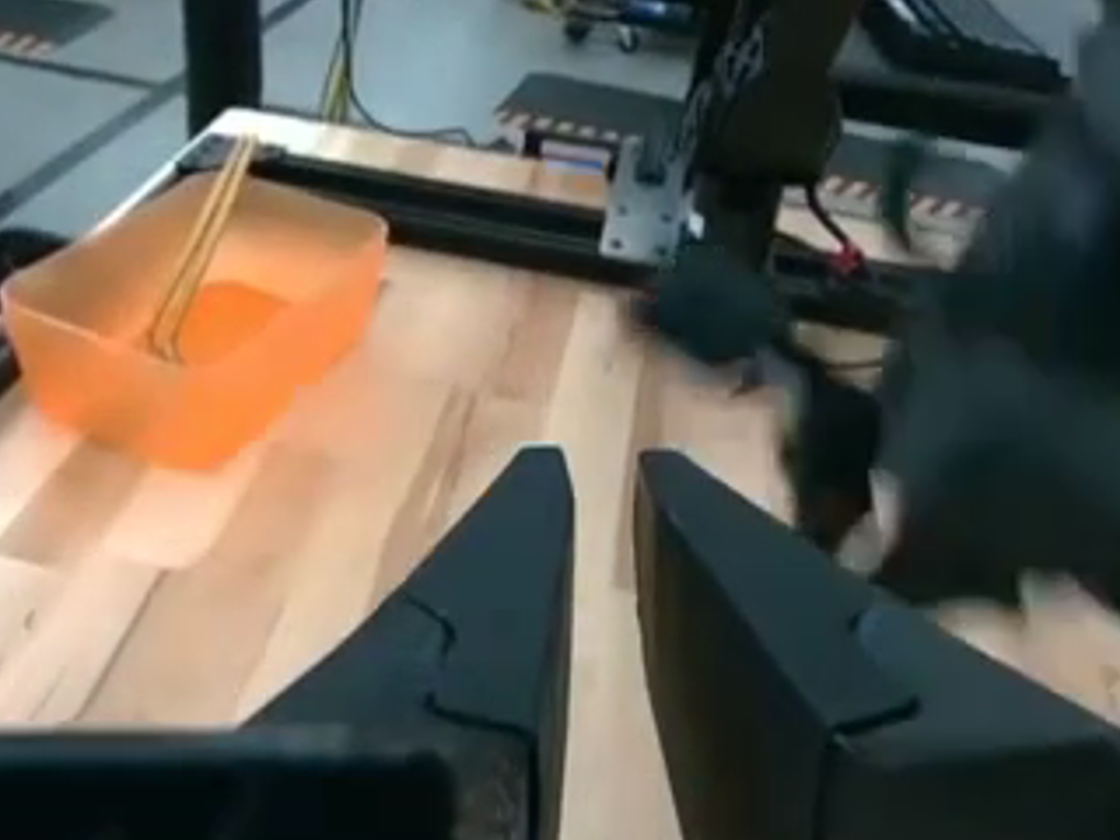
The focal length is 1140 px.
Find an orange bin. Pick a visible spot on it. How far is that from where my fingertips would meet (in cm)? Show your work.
Where the fingertips would meet: pixel (605, 495), depth ≈ 11.0 cm
Orange bin: pixel (197, 404), depth ≈ 51.6 cm
Forward = object depth − fingertip depth = 51.6 − 11.0 = 40.6 cm
Right of the fingertips ≈ -14.8 cm
Down from the fingertips ≈ 3.0 cm
Distance = √(forward² + right² + down²) = √(40.6² + (-14.8)² + 3.0²) = 43.3 cm
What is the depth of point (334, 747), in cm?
3.5
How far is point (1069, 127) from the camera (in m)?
0.28
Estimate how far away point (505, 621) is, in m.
0.07
